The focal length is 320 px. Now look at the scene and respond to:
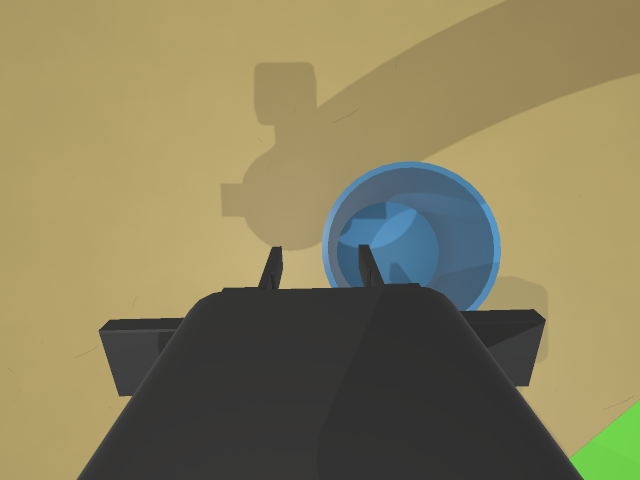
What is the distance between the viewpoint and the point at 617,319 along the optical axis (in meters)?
0.23

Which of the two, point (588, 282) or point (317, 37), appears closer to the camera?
point (588, 282)

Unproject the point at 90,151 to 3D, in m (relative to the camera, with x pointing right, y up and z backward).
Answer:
(-0.197, 0.076, -0.278)

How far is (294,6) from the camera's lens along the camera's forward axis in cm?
26.7

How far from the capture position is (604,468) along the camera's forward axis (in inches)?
32.12

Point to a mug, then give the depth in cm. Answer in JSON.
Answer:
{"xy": [415, 232], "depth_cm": 24.3}

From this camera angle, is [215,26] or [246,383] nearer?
[246,383]

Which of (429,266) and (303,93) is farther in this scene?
(303,93)

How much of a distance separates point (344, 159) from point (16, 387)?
1.092 ft

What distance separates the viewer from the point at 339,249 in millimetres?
248

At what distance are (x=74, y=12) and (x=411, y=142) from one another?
0.32 m

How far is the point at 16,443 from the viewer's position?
0.883 ft

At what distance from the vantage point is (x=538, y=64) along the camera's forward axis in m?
0.24

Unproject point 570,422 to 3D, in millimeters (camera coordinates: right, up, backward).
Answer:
(177, -129, -229)

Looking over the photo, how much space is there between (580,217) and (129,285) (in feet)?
1.16

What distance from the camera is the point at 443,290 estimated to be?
0.646ft

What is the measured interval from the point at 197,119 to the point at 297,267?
0.490ft

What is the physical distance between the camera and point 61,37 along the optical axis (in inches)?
11.29
